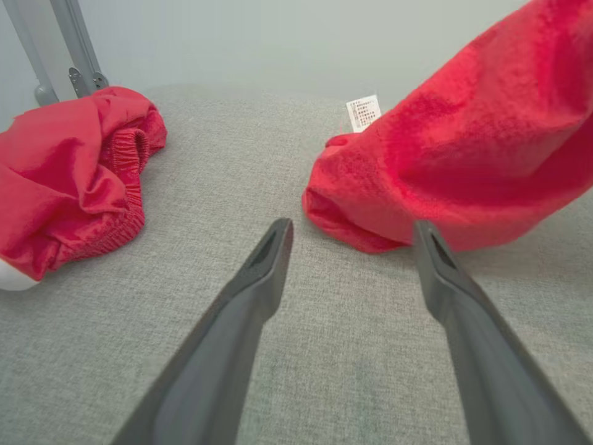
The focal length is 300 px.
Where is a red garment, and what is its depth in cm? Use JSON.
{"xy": [503, 138], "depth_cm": 13.6}
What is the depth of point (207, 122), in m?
0.320
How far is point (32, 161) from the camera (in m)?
0.159
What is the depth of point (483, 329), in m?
0.067
